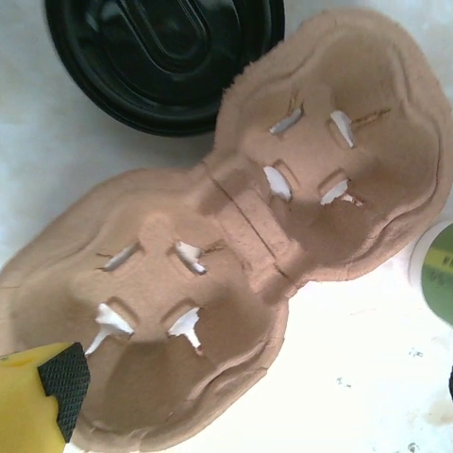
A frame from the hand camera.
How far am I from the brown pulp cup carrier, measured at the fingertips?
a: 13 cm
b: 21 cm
a

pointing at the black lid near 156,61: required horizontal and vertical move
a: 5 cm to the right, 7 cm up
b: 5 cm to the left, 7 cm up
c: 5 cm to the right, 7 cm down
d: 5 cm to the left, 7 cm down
b

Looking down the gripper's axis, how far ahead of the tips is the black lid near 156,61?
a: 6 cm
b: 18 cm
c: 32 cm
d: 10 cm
d

